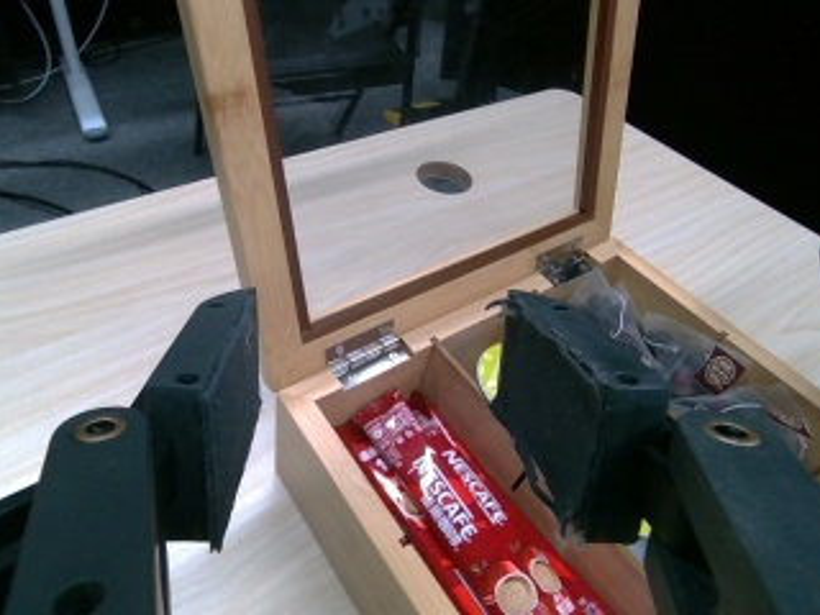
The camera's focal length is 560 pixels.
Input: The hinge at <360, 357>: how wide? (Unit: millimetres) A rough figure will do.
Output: 19 mm
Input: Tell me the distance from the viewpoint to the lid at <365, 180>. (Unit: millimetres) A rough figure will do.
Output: 235 mm
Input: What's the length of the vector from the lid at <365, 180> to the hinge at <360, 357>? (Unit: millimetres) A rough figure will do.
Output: 79 mm
